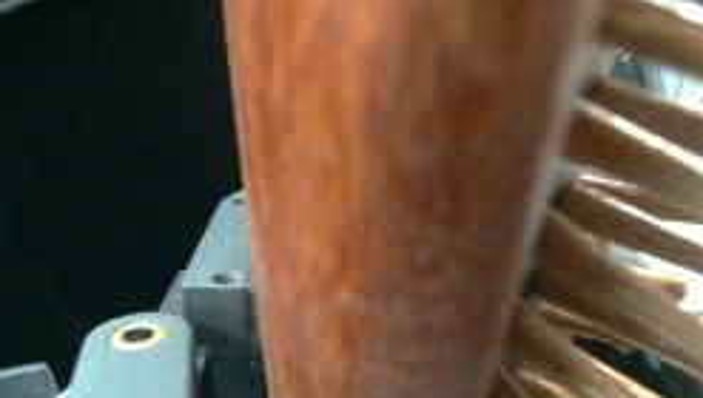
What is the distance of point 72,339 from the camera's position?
1197 millimetres

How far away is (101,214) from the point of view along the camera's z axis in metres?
1.189

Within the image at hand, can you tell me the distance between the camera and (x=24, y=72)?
107.5 centimetres

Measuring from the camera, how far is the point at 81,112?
3.726 feet

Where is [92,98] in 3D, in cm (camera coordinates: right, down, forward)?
(-47.1, -18.2, 114.0)

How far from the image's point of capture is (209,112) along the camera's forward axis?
1252mm

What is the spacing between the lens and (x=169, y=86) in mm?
1204

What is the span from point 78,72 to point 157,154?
7.99 inches

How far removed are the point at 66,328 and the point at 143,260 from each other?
195 millimetres

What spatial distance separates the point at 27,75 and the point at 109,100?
14.0 centimetres

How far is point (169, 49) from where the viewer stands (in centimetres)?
119.1

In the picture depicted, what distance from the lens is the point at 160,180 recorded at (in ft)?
4.035

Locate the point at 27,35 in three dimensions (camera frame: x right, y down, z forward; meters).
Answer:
(-0.548, -0.275, 1.065)

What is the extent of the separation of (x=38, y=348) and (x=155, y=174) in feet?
1.317

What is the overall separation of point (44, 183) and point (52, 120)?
0.377 ft

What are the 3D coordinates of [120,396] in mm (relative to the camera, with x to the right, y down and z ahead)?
(-25, 22, 66)

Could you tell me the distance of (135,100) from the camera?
1.178 m
